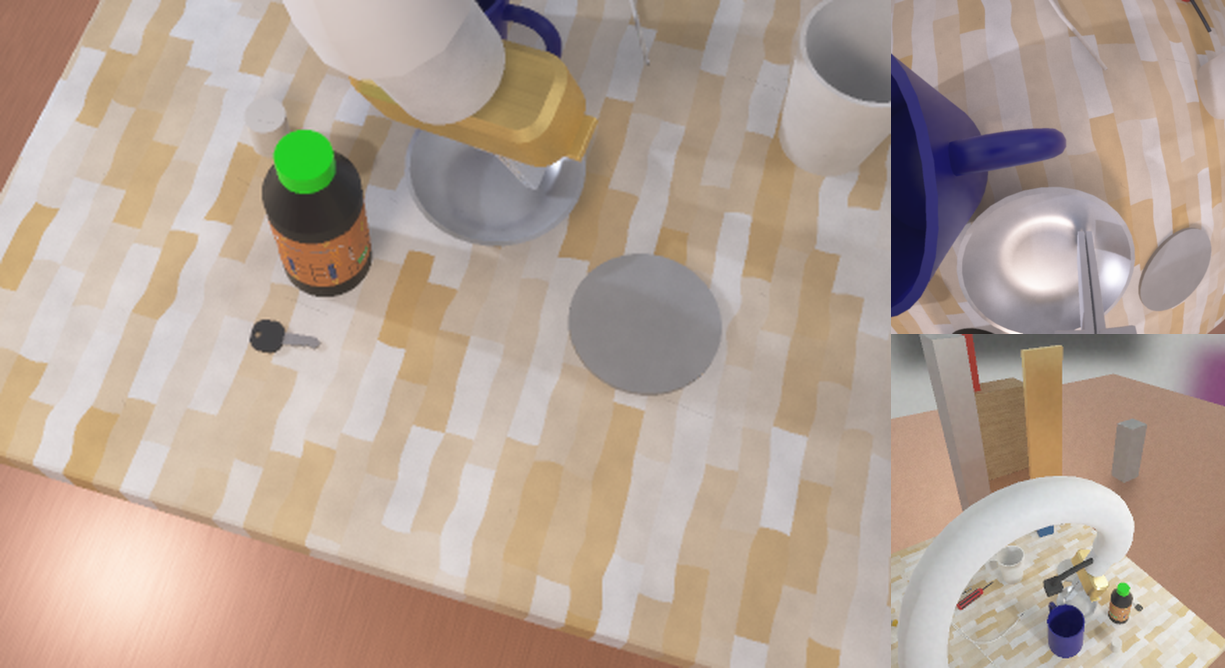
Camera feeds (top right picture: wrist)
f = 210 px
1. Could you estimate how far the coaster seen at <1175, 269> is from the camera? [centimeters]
Approximately 15.2 cm
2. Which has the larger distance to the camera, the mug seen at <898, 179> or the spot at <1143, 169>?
The spot at <1143, 169>
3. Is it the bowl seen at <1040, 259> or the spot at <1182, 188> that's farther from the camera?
The spot at <1182, 188>
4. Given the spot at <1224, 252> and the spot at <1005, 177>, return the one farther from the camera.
The spot at <1224, 252>
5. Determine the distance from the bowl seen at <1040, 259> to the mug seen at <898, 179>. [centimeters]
Approximately 10.4 cm
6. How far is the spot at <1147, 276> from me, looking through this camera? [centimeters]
Approximately 14.6 cm
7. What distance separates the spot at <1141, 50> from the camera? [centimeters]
Approximately 13.7 cm
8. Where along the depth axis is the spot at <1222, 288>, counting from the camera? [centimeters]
Approximately 18.1 cm
